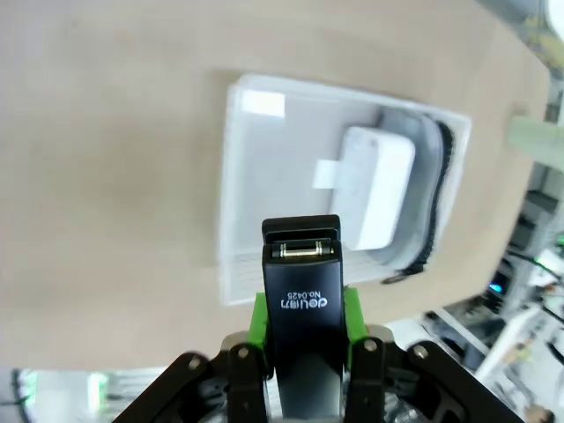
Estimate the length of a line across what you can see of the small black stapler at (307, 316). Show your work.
True span ≈ 2.9 cm
Opposite edges: (269, 320), (344, 314)
Span in the image = √((344 − 269)² + (320 − 314)²) = 75 px
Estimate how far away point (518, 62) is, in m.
0.44
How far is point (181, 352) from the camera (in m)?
0.41
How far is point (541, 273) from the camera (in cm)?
142.9
